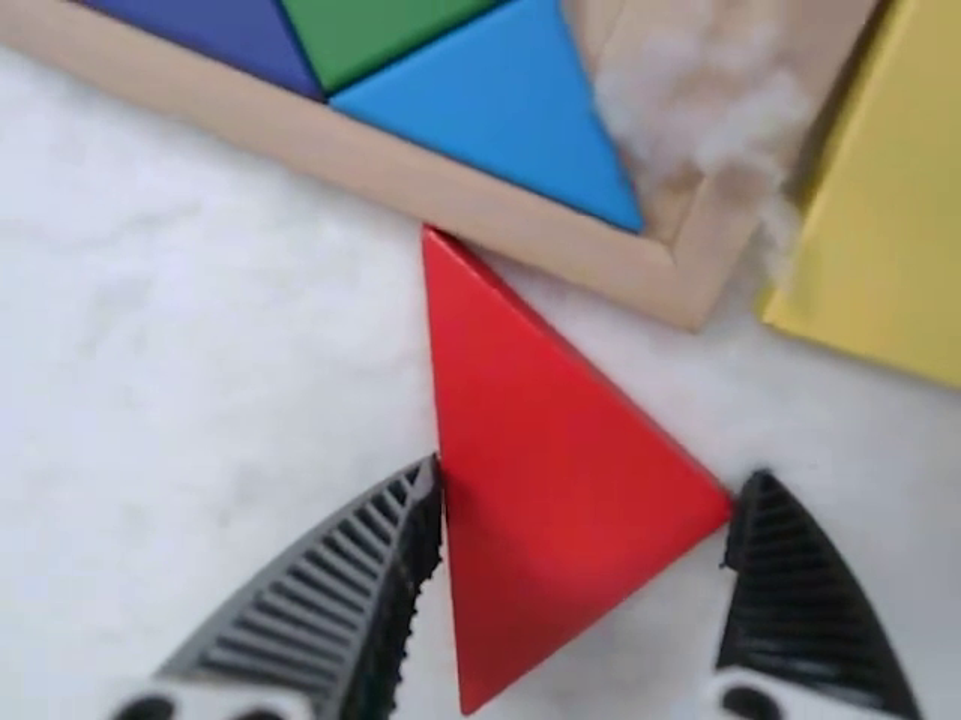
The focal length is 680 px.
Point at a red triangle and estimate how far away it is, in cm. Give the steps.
Position in the image: (575, 501)
Edges: (444, 471), (684, 451)
Size in the image = √((684 - 444)² + (471 - 451)²) = 241 px
Physical size ≈ 4.1 cm
Distance = focal length · physical size / size in the image = 680 · 4.1 / 241 = 11.6 cm
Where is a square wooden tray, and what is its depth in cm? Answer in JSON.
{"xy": [668, 276], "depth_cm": 9.8}
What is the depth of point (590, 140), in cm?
9.3
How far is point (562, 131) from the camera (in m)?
0.093
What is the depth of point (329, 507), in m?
0.135
